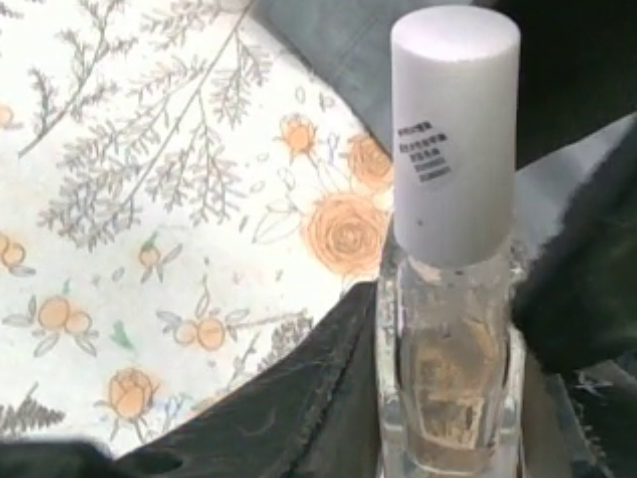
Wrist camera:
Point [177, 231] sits 387 millimetres from the camera.
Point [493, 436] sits 122 millimetres from the camera.
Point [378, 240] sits 404 millimetres from the camera.
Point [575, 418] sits 85 millimetres from the camera.
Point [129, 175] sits 392 millimetres from the camera.
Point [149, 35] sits 419 millimetres from the camera.
